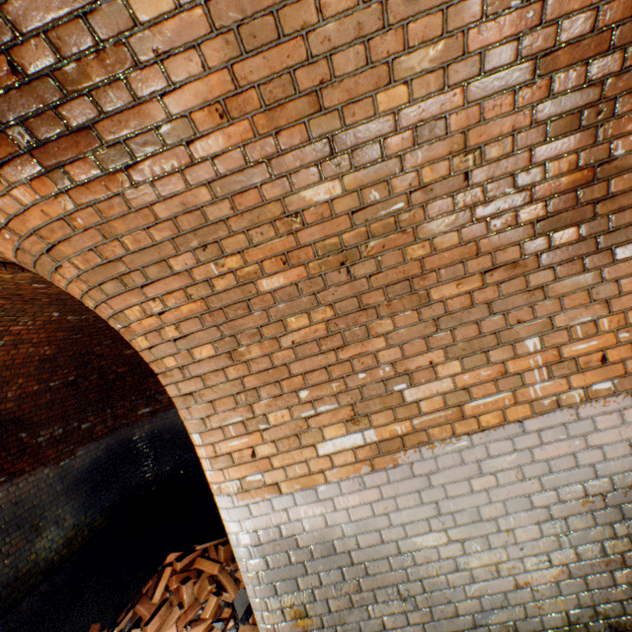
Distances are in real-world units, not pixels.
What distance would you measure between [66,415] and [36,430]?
61 cm

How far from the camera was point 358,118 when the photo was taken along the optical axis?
1.43 m

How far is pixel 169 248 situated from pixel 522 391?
220cm

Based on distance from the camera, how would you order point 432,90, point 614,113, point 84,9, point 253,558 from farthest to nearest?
1. point 253,558
2. point 614,113
3. point 432,90
4. point 84,9

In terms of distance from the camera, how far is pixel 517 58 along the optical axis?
1.35 m

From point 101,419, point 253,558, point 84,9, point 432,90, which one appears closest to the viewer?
point 84,9

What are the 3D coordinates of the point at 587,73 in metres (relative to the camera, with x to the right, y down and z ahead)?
(1.21, -1.08, 1.41)

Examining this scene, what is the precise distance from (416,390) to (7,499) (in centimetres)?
654

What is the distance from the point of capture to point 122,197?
1.53 m

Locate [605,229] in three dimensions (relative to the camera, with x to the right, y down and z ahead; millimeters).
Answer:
(1584, -472, 1728)

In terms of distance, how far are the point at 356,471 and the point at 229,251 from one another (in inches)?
61.6

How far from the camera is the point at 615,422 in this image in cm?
185

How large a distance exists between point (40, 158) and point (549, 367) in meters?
2.80

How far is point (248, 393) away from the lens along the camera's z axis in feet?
6.68

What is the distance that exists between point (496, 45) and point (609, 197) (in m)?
1.01

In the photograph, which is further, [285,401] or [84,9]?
[285,401]

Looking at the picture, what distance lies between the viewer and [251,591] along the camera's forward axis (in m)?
2.16

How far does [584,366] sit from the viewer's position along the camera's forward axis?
1848 millimetres

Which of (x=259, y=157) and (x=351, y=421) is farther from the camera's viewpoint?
(x=351, y=421)

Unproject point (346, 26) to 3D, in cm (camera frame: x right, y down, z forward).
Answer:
(12, -111, 121)

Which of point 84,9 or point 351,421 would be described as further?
point 351,421

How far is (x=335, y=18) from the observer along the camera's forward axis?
1.19 metres

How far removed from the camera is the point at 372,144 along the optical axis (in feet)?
4.92
